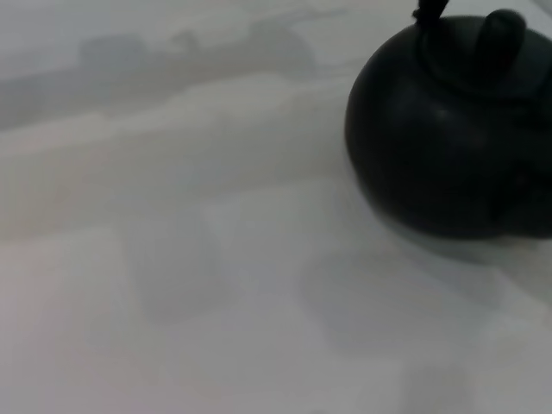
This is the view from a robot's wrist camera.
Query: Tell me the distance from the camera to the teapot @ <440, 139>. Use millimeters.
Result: It's roughly 257 millimeters from the lens.
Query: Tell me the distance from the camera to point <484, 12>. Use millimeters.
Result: It's roughly 468 millimeters from the lens.
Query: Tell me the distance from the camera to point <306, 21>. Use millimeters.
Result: It's roughly 452 millimeters from the lens.
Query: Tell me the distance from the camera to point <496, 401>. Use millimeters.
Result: It's roughly 236 millimeters from the lens.
